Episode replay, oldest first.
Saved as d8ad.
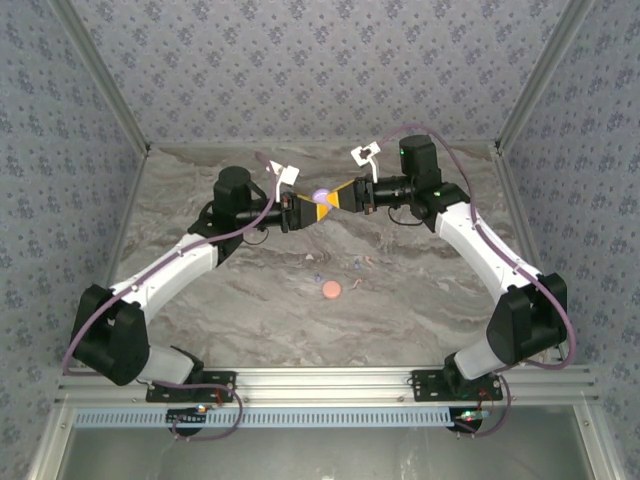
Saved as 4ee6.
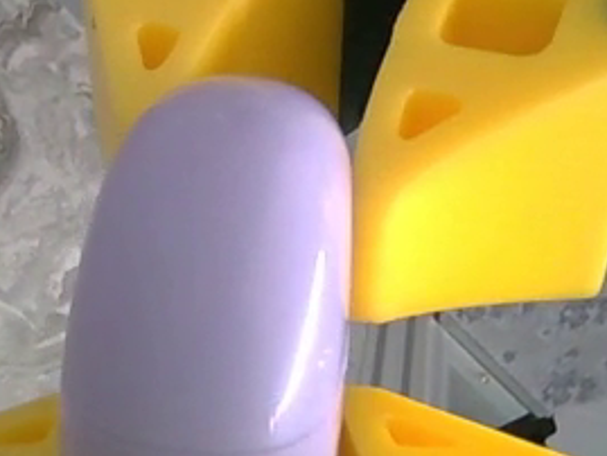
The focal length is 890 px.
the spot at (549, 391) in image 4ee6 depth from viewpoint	86.1 centimeters
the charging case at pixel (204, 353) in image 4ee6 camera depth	6.5 centimeters
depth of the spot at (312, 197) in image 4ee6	7.3 centimeters
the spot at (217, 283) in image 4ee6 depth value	6.7 centimeters
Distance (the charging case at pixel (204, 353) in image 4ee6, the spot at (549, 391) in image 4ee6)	83.9 centimeters
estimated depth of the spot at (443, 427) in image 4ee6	8.4 centimeters
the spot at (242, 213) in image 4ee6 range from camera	7.0 centimeters
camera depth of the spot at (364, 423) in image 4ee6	8.4 centimeters
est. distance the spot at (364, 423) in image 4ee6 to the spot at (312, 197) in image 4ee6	2.3 centimeters
